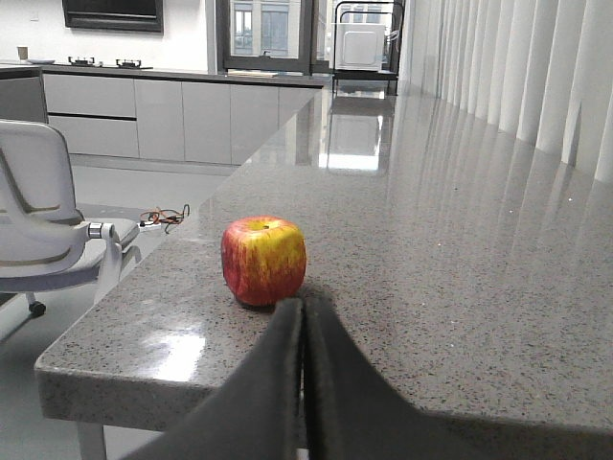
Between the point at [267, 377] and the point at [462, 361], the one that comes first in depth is the point at [267, 377].
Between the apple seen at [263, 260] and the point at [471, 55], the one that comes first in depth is the apple seen at [263, 260].
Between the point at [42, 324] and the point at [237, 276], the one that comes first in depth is the point at [237, 276].
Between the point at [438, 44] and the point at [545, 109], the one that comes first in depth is the point at [545, 109].
